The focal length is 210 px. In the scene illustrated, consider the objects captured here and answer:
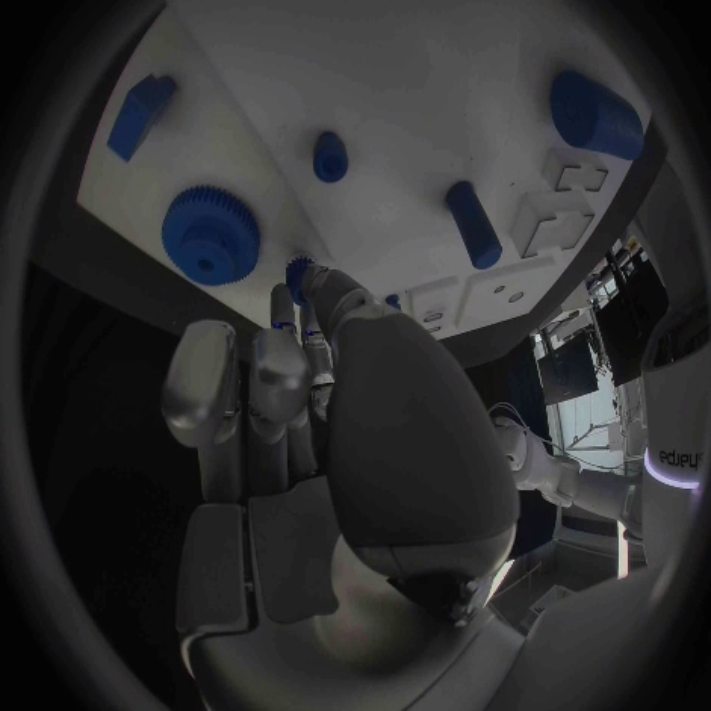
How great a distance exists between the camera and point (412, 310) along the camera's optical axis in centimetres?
21.9

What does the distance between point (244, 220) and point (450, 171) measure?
10.7 cm

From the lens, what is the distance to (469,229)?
8.1 centimetres

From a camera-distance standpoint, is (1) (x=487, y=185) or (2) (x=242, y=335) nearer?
(1) (x=487, y=185)

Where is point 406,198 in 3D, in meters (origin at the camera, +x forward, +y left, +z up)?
(0.092, -0.026, 0.065)

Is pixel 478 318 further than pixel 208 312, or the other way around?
pixel 478 318

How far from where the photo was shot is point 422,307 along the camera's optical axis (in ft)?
0.698

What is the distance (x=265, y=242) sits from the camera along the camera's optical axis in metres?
0.117

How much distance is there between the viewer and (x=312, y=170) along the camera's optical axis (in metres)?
0.073

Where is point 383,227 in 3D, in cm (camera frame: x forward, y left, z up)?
(10.7, -1.6, 5.8)

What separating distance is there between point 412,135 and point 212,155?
90 millimetres

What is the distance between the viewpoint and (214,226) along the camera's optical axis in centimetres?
8.2

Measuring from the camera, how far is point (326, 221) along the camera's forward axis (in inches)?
3.85

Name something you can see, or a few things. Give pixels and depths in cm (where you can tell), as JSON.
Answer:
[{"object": "blue gear", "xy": [212, 235], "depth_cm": 8.2}, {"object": "blue rod", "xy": [474, 224], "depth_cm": 7.9}, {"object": "thick blue cylinder", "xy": [598, 115]}, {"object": "white board", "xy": [433, 82]}, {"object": "small blue peg", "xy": [332, 156], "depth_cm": 5.7}, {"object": "blue block", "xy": [139, 115]}]

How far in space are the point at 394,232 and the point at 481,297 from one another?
0.157 meters

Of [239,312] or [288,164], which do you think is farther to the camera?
[239,312]

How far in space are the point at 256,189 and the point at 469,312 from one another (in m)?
0.253

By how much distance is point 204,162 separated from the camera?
6.3 centimetres
